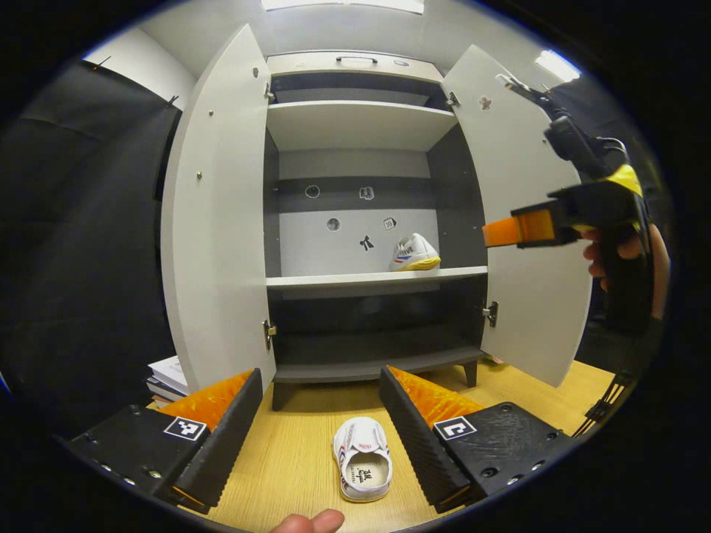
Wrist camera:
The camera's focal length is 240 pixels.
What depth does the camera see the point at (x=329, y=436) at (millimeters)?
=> 331
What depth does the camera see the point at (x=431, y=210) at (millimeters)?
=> 691
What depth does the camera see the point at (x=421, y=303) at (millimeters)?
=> 667
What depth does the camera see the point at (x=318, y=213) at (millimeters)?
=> 652
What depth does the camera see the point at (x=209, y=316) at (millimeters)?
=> 194
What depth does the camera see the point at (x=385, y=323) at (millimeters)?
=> 658
